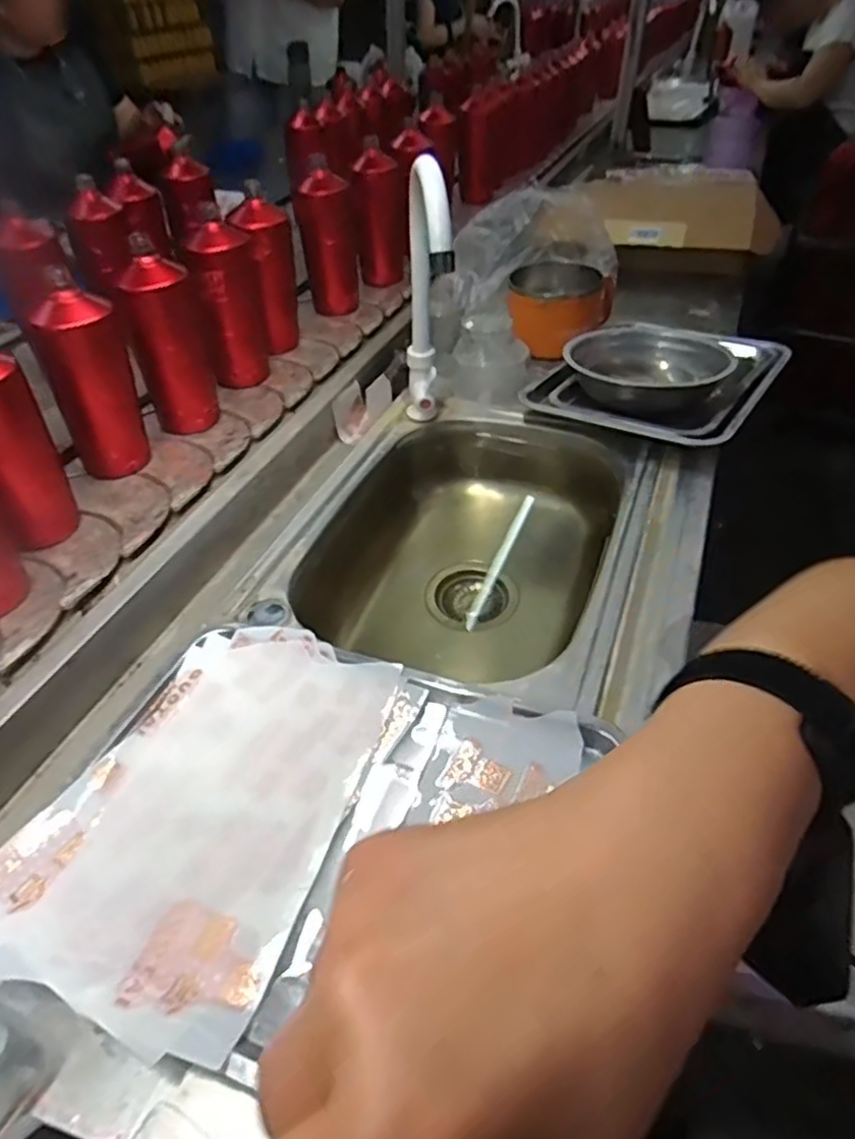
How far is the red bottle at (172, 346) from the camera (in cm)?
77.3
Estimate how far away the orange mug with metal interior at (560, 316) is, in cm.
96.0
